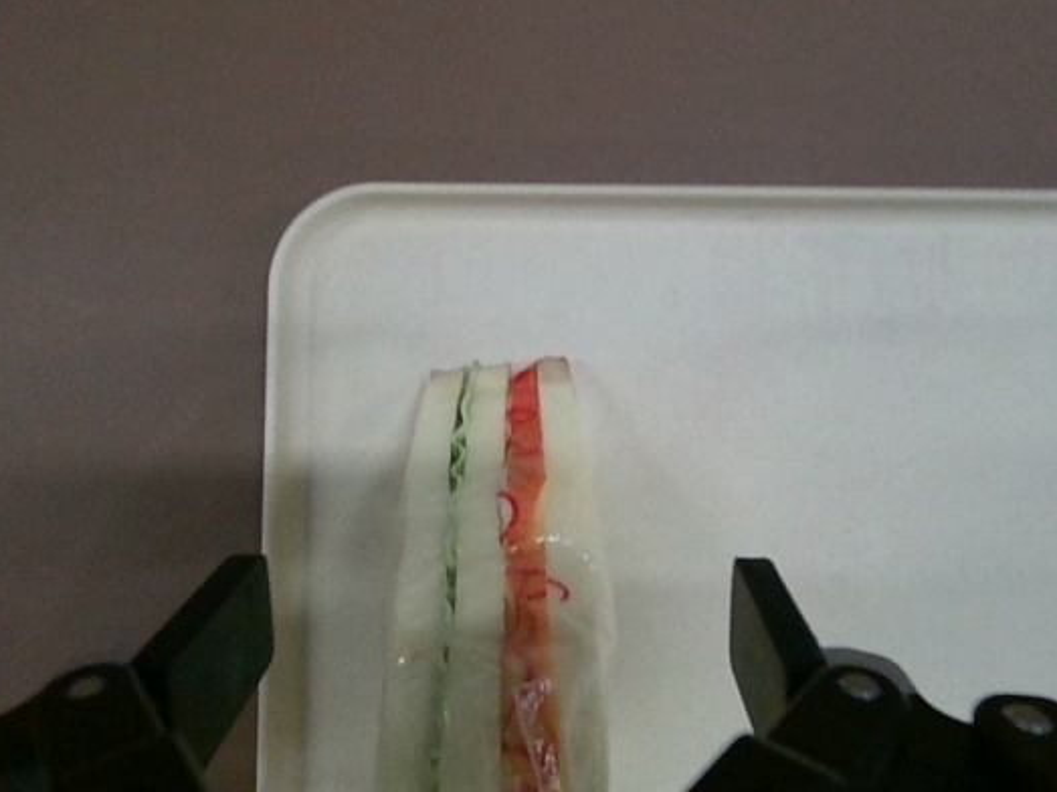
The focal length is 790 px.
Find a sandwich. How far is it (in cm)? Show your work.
Location: (504, 582)
Opposite edges: (399, 573), (607, 576)
Apparent size = sqrt((607 - 399)**2 + (576 - 573)**2) = 208 px
Real size ~ 5.5 cm
Depth = focal length * real size / apparent size = 790 * 5.5 / 208 = 20.9 cm
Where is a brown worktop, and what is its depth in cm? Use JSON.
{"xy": [560, 5], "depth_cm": 27.9}
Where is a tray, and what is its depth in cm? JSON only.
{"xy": [884, 427], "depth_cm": 26.9}
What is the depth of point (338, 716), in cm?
25.0
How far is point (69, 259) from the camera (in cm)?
26.2
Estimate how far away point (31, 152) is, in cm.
26.5
